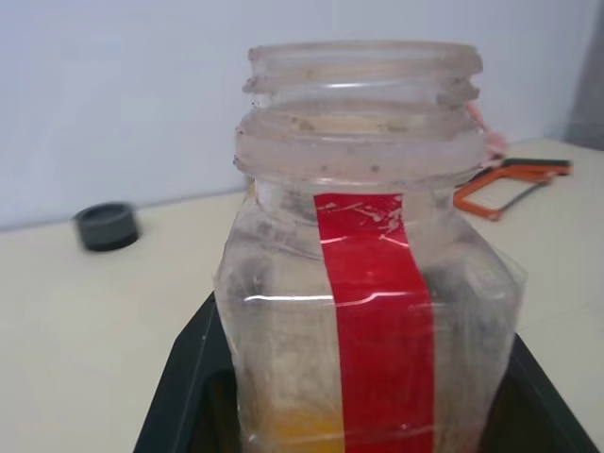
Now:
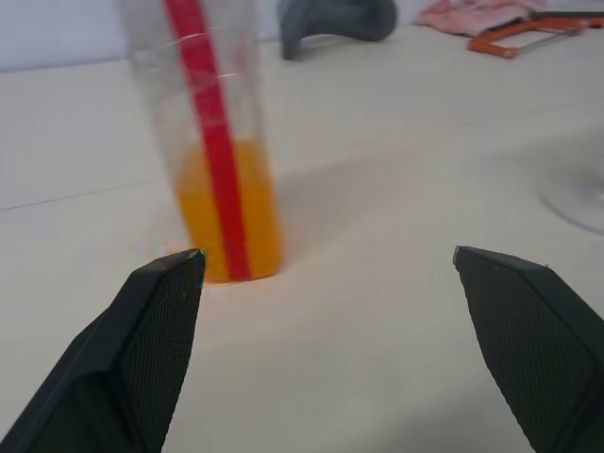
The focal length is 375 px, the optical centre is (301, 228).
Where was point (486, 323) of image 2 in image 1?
on the gripper
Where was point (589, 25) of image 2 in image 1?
[556, 173]
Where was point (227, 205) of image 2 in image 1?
out of view
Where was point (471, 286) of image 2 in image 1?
on the gripper
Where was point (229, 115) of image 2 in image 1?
out of view
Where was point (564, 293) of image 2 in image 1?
on the gripper
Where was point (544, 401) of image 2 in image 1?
on the gripper
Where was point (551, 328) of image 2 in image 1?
on the gripper
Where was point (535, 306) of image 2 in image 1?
on the gripper
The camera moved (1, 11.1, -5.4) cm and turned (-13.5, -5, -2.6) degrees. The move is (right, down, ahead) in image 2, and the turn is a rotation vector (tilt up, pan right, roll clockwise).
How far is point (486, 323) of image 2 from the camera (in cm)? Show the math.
In image 1: it moves with the camera, so can't triangulate
Estimated depth: about 8.7 cm
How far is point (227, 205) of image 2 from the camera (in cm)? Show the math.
In image 1: out of view, so can't triangulate
Estimated depth: about 16.4 cm
